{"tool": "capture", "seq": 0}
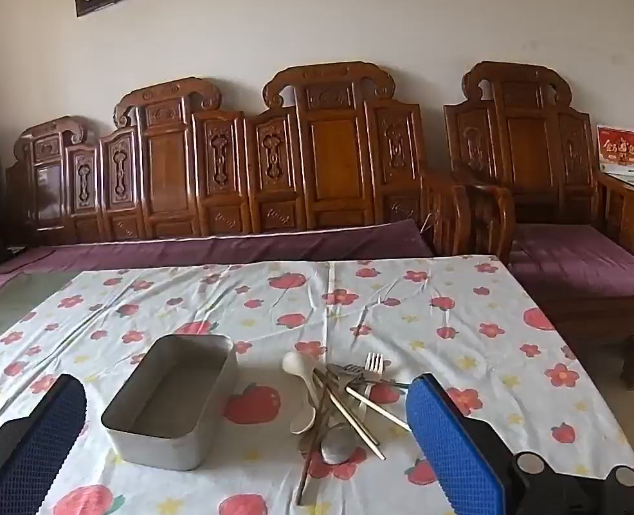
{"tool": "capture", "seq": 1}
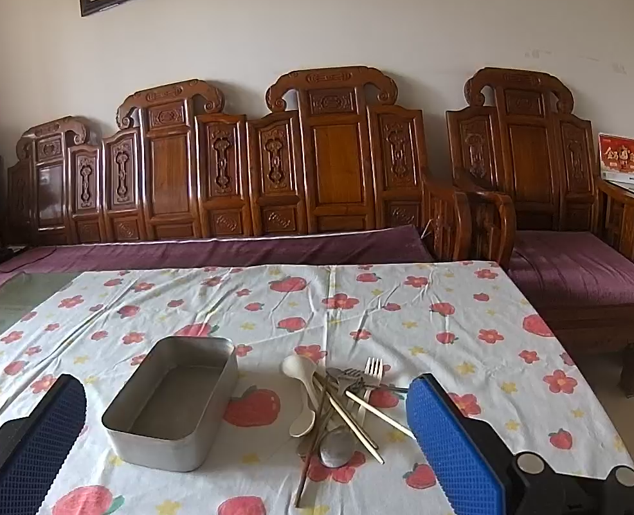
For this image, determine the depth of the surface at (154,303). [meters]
0.779

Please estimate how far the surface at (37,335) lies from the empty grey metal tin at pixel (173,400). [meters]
0.405

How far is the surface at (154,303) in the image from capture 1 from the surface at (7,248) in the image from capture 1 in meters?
1.486

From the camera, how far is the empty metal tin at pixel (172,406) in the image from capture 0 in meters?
0.477

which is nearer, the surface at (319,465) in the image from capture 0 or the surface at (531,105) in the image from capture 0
surface at (319,465) in the image from capture 0

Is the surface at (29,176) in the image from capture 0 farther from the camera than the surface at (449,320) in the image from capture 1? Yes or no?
yes

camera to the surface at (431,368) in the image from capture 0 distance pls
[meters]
0.534

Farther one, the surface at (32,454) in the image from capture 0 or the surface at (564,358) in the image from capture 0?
surface at (564,358) in the image from capture 0

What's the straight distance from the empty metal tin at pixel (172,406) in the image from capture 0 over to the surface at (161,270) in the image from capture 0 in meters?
0.531

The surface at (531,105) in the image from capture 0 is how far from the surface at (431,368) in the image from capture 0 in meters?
1.368

